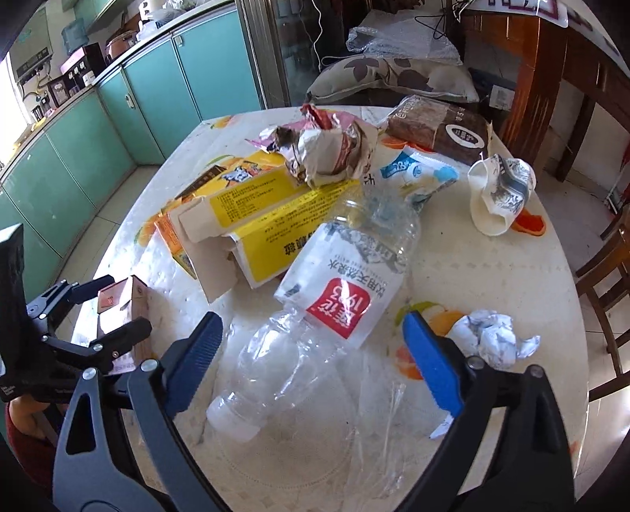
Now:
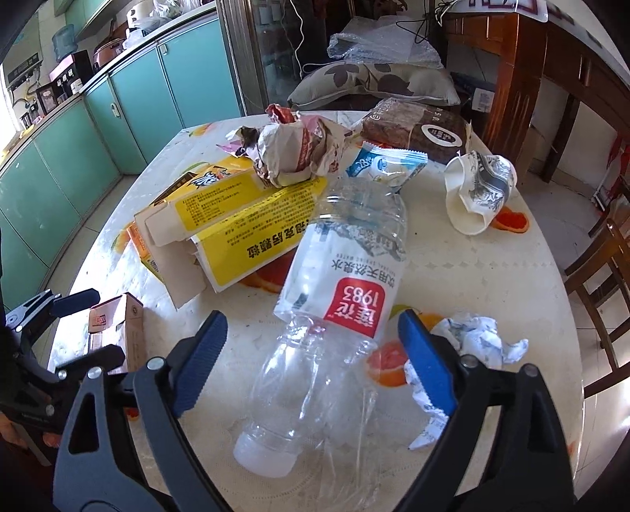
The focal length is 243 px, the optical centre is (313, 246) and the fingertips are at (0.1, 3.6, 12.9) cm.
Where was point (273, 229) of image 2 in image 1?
[309, 227]
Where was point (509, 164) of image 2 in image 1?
[529, 168]
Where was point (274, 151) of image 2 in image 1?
[314, 157]
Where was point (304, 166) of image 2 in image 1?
[340, 169]
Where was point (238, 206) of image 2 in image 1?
[273, 202]
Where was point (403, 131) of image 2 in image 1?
[427, 130]
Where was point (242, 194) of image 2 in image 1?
[276, 191]
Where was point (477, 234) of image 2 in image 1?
[498, 235]
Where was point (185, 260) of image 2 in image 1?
[219, 255]
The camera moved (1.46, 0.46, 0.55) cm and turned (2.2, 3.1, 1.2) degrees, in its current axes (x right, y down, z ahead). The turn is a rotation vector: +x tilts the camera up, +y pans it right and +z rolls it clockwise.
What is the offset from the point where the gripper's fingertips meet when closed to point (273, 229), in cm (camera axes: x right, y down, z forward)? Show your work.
Same point in image 1: (309, 227)
Lens distortion: small
Corrected for the turn = (309, 227) rotated by (-2.2, -3.1, -1.2) degrees = (296, 237)
Shift in x = 296 − 273 = 23 px
Pixels from centre = 296 − 313 = -17 px
Depth = (focal length × move right − pixels from centre × move ahead) / shift = (243 × 1.46 − (-17) × 0.55) / 23 = (354.78 − (-9.35)) / 23 = 364.13 / 23 = 15.8 cm
Right of the camera = (x − centre x) × depth / focal length = (273 − 313) × 15.8 / 243 = -2.6 cm
Down from the camera = (y − centre y) × depth / focal length = (229 − 246) × 15.8 / 243 = -1.1 cm
From the fingertips = (right, down, depth) − fingertips = (-2.6, -1.1, 15.8) − (0.1, 3.6, 12.9) = (-2.7, -4.7, 2.9) cm
Between the fingers? no
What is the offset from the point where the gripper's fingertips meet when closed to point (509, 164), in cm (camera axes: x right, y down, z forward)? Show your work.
Same point in image 1: (529, 168)
Lens distortion: too large to triangulate
Depth by eye ≈ 17.1 cm
Right of the camera ≈ 19.4 cm
Down from the camera ≈ -8.2 cm
From the fingertips = (right, down, depth) − fingertips = (19.4, -8.2, 17.1) − (0.1, 3.6, 12.9) = (19.3, -11.8, 4.2) cm
Between the fingers? no
